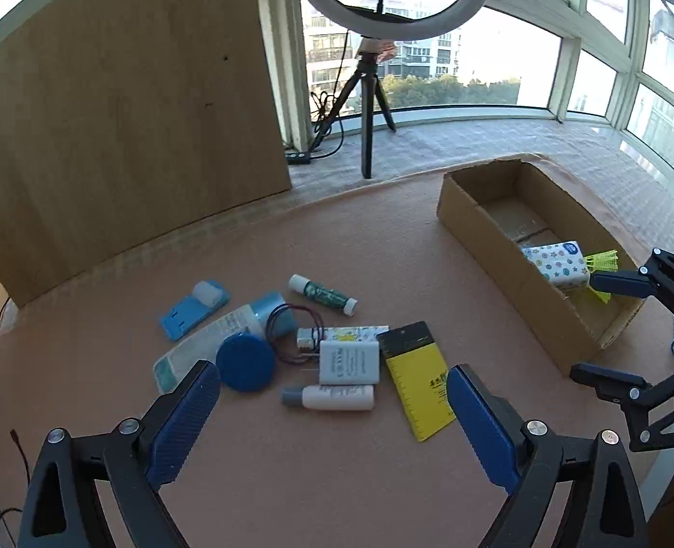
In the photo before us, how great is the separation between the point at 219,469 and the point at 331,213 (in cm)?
31.1

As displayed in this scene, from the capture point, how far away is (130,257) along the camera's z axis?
34.7 centimetres

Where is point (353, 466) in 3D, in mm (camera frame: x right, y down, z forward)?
(13, 145, 191)

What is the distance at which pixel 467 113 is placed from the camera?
1.960 ft

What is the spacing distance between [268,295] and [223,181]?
0.655 feet

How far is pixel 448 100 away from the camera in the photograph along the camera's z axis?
0.592m

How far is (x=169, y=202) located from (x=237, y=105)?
0.517 ft

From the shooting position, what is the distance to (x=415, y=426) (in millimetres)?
207

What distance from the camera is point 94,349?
253mm

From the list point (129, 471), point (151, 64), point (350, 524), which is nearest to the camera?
point (129, 471)

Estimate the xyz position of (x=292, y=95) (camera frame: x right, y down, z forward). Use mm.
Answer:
(-70, -284, 407)

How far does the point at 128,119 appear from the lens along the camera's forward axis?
0.262m

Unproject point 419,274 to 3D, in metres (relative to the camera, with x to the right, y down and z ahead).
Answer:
(0.088, 0.001, 0.305)

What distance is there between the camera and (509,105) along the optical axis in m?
0.660

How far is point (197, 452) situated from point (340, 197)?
341mm

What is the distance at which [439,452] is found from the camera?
0.192 m

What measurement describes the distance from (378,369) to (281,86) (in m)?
0.434

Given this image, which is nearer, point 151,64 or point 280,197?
point 151,64

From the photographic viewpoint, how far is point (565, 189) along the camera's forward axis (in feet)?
1.365

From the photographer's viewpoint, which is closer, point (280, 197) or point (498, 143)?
point (280, 197)

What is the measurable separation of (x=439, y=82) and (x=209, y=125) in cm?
52.5

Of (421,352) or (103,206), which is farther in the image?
(103,206)

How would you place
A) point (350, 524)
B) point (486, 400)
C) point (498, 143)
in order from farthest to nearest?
point (498, 143) → point (350, 524) → point (486, 400)
